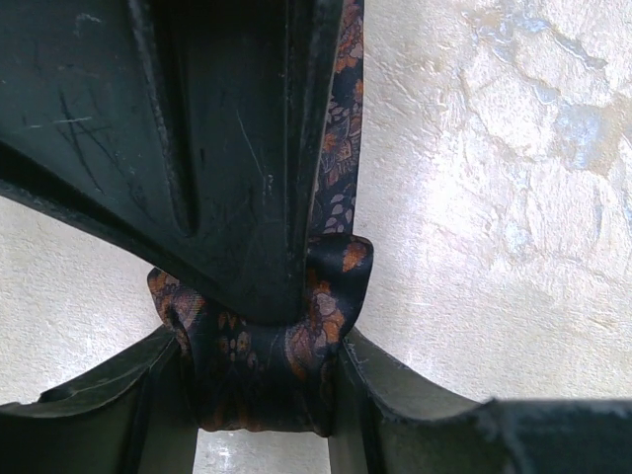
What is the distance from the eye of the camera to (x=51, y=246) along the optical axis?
0.14 meters

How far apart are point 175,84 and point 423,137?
0.11 meters

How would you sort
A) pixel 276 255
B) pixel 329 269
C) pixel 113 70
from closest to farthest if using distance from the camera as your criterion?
pixel 113 70
pixel 276 255
pixel 329 269

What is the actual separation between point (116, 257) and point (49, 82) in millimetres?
99

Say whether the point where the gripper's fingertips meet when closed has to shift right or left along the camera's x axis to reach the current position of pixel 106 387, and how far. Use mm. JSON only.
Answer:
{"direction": "left", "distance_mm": 19}

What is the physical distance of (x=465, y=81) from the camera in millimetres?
158

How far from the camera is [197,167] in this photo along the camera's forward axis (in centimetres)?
7.2

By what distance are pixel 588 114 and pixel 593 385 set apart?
101 mm

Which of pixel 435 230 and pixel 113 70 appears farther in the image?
pixel 435 230

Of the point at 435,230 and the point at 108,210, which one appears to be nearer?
the point at 108,210

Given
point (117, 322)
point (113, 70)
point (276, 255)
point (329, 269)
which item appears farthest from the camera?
point (117, 322)

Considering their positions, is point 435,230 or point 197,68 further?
point 435,230

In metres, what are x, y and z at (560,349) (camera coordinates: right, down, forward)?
(0.090, 0.042, 0.163)

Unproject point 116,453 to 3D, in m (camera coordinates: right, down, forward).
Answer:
(-0.031, 0.034, 0.063)

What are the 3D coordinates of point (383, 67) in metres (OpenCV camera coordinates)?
(0.024, -0.061, 0.155)

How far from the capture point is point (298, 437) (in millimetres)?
154

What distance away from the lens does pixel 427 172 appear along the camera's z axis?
157 mm

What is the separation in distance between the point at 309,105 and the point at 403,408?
0.153 feet

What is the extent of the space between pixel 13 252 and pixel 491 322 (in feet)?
0.57

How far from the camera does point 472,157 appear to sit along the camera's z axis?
159 mm

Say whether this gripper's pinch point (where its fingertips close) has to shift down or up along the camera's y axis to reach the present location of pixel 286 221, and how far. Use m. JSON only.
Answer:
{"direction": "up", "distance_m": 0.028}

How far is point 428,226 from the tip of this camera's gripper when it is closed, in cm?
6.6

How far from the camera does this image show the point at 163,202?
7.5 cm

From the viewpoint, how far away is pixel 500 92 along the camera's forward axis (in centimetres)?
16.0

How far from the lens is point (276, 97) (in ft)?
0.21

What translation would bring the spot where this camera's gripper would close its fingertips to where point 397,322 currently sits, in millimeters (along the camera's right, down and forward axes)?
(47, 6, 10)

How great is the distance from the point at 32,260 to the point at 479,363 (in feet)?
0.55
